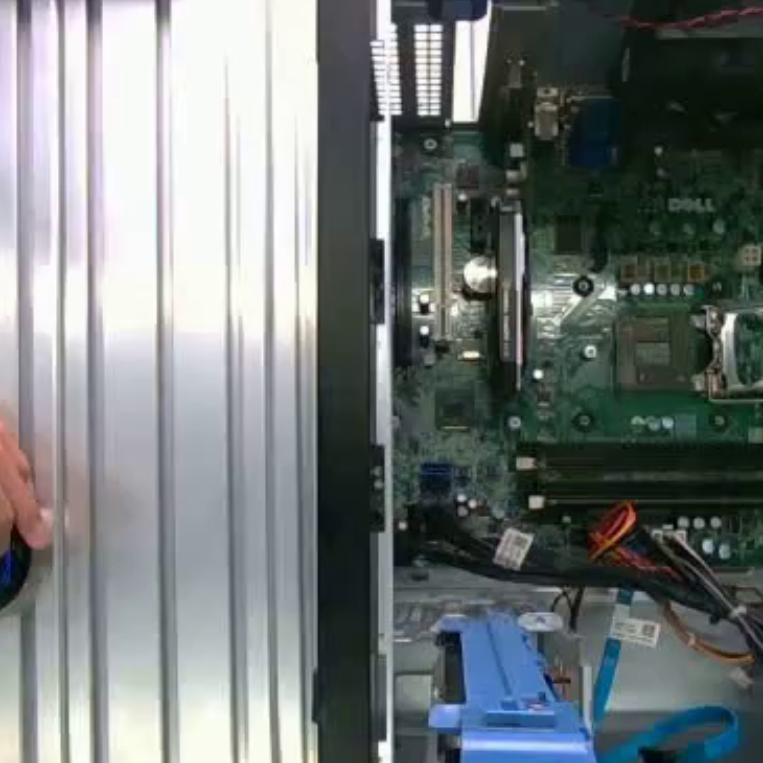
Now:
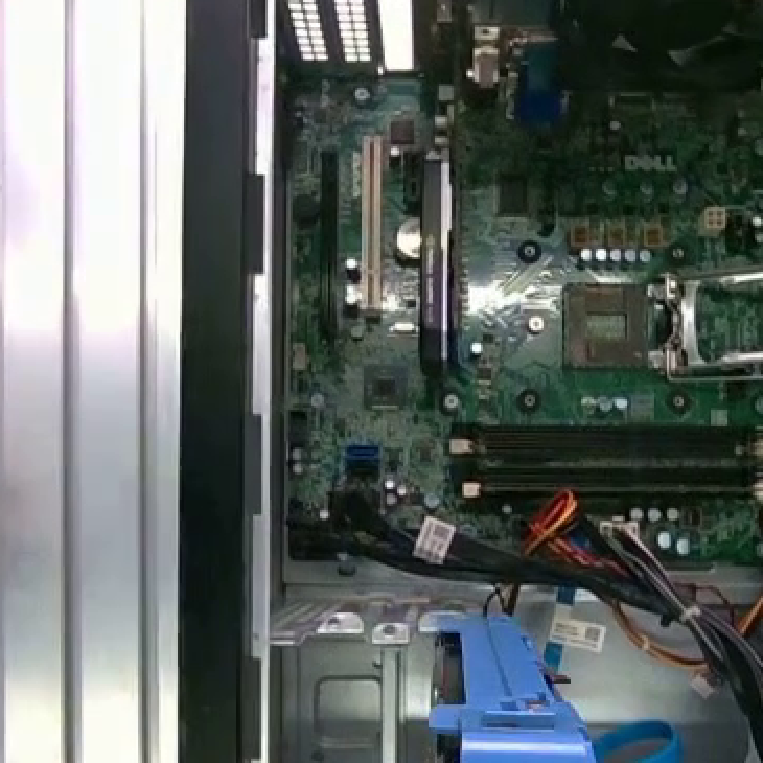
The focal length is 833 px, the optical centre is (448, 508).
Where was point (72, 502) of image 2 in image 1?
[167, 515]
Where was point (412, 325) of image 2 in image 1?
[479, 353]
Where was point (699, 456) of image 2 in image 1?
[738, 470]
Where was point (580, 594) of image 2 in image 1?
[636, 595]
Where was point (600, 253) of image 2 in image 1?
[648, 288]
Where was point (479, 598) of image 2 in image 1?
[544, 599]
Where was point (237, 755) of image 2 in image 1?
[368, 738]
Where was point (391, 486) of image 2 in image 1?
[463, 499]
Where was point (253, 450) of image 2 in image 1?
[378, 476]
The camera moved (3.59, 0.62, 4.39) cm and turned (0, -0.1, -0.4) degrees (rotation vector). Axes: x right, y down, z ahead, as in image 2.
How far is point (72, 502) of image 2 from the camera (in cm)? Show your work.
In image 1: (167, 515)
Lens distortion: small
With the camera's turn undone = (167, 515) rotated by (0, 0.1, 0.4) degrees = (169, 513)
Shift in x = 169 - 72 = 97 px
Pixels from centre = 169 - 448 = -279 px
Depth = (focal length * move right - pixels from centre * move ahead) / shift = (833 * 3.59 - (-279) * 4.39) / 97 = (2990.47 - (-1224.81)) / 97 = 4215.28 / 97 = 43.5 cm
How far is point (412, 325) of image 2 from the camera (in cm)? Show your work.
In image 1: (479, 353)
Lens distortion: small
With the camera's turn undone = (479, 353) rotated by (0, 0.1, 0.4) degrees = (482, 353)
Shift in x = 482 - 412 = 70 px
Pixels from centre = 482 - 448 = 34 px
Depth = (focal length * move right - pixels from centre * move ahead) / shift = (833 * 3.59 - 34 * 4.39) / 70 = (2990.47 - 149.26) / 70 = 2841.21 / 70 = 40.6 cm
